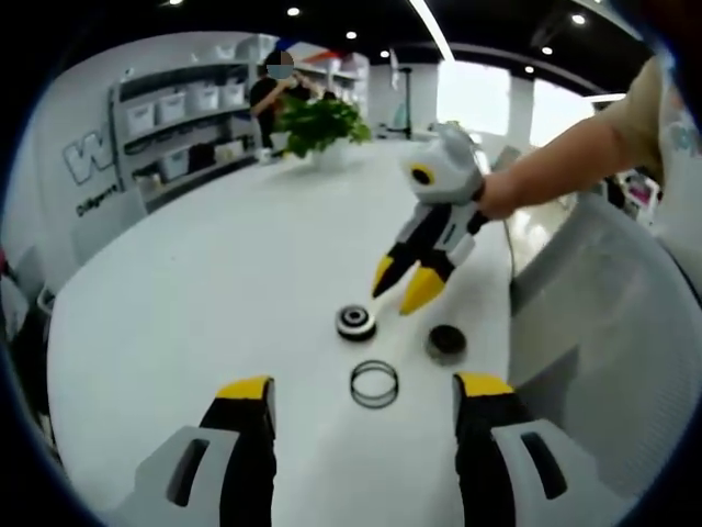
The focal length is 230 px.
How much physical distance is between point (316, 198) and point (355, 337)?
1.466 feet

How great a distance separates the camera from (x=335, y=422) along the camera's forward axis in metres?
0.17

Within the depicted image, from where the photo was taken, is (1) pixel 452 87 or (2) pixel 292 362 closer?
(2) pixel 292 362

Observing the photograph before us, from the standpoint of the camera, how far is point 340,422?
0.17 m

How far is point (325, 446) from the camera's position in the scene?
0.15m

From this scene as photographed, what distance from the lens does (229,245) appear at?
40.5cm

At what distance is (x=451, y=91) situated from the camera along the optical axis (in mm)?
3380

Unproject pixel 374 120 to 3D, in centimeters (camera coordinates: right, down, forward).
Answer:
(30.8, -306.0, 405.3)

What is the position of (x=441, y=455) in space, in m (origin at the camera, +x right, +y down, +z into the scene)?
(0.067, 0.150, 0.138)

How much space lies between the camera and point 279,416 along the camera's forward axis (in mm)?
169

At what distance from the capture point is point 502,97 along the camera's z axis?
2973 millimetres

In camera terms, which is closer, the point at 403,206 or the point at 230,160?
the point at 403,206

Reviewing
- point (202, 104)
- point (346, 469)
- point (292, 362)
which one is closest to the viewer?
point (346, 469)

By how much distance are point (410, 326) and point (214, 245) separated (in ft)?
1.32

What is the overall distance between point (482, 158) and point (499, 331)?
1.34 meters

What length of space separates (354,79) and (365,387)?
440.7 cm

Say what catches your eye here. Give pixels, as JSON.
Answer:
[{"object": "rings", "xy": [373, 384]}]

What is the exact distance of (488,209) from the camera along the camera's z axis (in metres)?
0.23
